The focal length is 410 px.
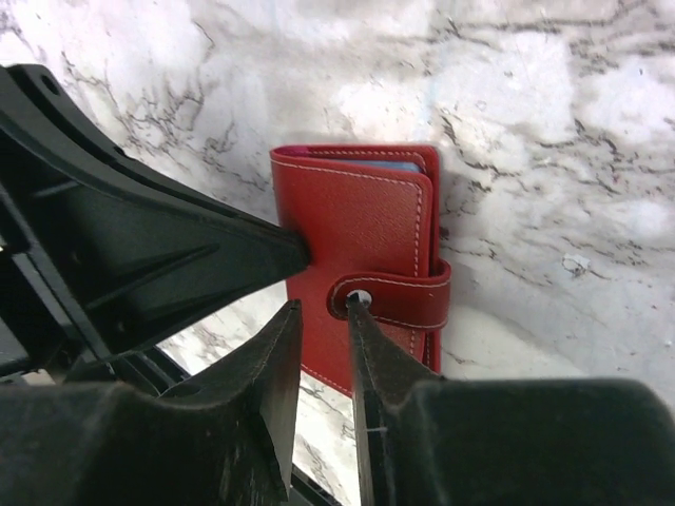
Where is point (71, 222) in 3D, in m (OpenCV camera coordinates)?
(-0.089, -0.011, 0.136)

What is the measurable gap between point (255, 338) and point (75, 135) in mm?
103

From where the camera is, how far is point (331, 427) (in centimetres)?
24.1

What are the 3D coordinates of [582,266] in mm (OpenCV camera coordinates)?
(75, 3, 127)

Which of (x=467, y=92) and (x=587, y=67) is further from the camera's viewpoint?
(x=467, y=92)

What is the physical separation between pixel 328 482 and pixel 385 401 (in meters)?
0.239

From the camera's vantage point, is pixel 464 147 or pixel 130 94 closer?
pixel 464 147

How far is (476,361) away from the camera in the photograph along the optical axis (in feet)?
0.537

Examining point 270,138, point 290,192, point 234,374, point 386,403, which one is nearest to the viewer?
point 386,403

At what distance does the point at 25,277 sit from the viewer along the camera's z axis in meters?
0.128

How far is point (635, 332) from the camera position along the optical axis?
125 mm

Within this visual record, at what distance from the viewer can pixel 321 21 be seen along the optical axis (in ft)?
0.497

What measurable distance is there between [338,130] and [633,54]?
9.7 cm

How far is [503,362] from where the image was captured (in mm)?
156

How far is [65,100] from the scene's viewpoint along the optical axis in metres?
0.152

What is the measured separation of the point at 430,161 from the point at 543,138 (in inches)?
1.39

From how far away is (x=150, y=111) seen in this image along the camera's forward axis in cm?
23.7
